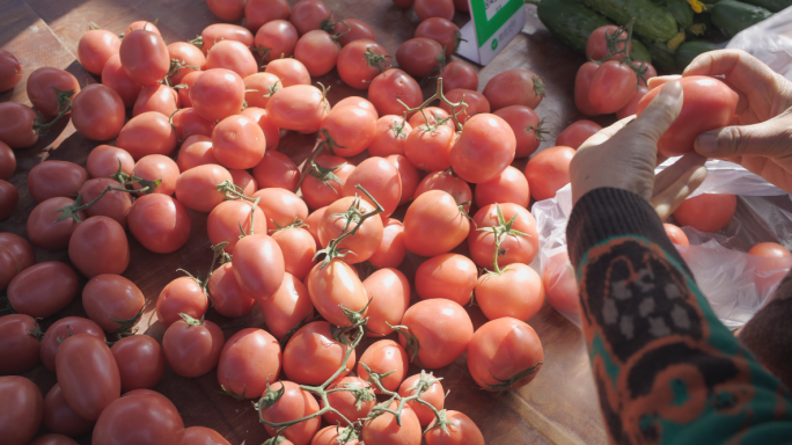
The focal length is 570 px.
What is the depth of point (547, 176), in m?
0.52
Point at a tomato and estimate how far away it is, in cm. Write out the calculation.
Position in the image: (695, 112)
Edge pixels: (658, 143), (727, 86)
Size in the image = √((727 − 658)² + (143 − 86)²) = 89 px
Actual size ≈ 6.3 cm
Depth = focal length × actual size / size in the image = 570 × 6.3 / 89 = 40.3 cm
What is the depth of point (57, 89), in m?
0.55
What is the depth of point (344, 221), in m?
0.43
